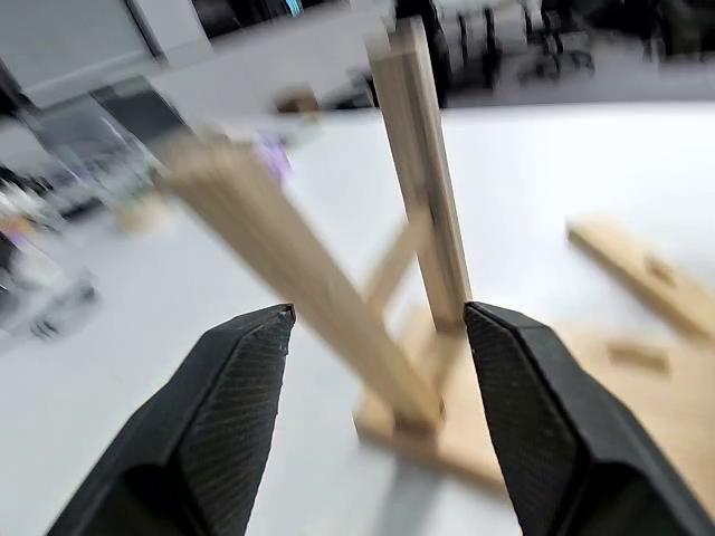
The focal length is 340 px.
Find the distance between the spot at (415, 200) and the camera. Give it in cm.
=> 25.6
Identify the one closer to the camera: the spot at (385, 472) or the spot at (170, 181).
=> spot at (170, 181)
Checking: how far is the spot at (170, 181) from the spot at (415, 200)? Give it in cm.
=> 18.2
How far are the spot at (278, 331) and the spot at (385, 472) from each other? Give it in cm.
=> 19.5
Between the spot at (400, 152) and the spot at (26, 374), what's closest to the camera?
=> spot at (400, 152)
